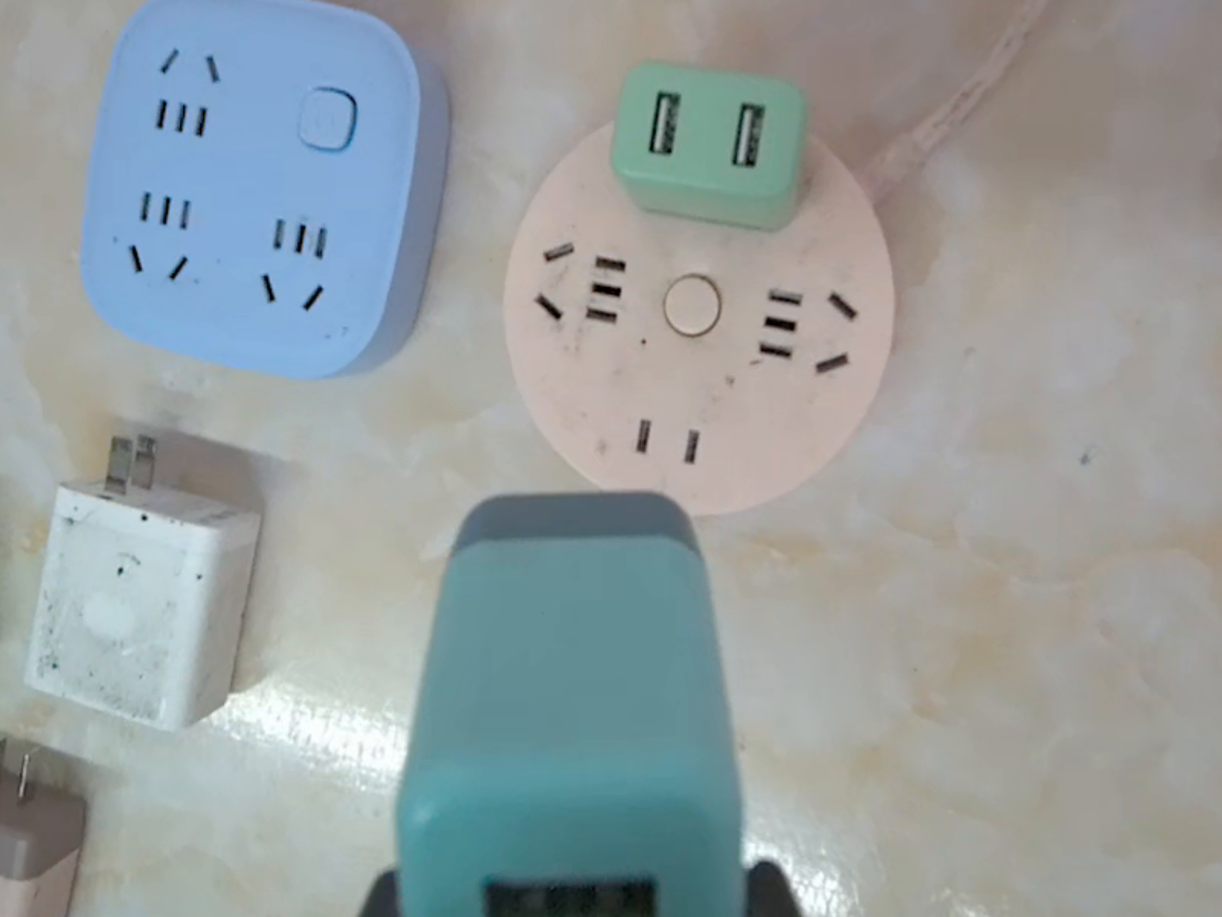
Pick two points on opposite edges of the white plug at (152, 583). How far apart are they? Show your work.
Physical span ≈ 5.8 cm
Opposite edges: (44, 563), (248, 601)
Apparent span = √((248 - 44)² + (601 - 563)²) = 208 px
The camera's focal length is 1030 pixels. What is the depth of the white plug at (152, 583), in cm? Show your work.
Depth = focal length × physical span / apparent span = 1030 × 5.8 / 208 = 28.7 cm
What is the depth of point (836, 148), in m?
0.284
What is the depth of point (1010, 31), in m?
0.259
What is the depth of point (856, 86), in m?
0.284
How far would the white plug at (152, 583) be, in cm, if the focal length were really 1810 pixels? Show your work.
Depth = focal length × physical span / apparent span = 1810 × 5.8 / 208 = 50.5 cm
